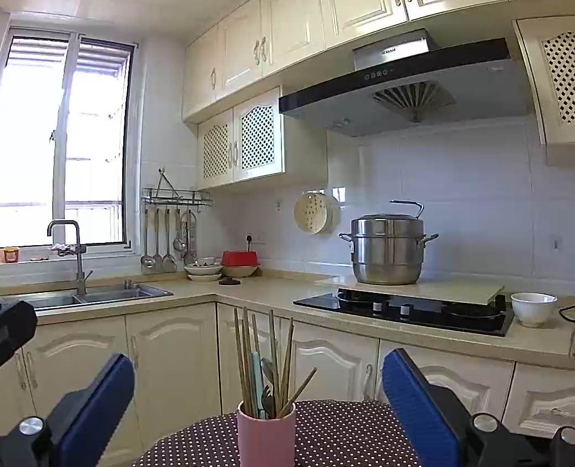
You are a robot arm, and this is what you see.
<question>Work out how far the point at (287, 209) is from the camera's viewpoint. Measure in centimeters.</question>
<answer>Estimated at 208.3 centimeters.</answer>
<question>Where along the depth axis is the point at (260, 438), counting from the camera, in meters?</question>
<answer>About 0.407 meters from the camera.</answer>
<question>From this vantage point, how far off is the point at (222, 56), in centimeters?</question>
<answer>Looks like 169.7 centimeters.</answer>
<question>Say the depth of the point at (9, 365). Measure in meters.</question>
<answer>Somewhere near 0.816 meters.</answer>
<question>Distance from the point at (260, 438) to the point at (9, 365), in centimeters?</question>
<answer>Straight line: 101.8 centimeters.</answer>
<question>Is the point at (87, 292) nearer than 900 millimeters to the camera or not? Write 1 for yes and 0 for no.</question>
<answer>0</answer>
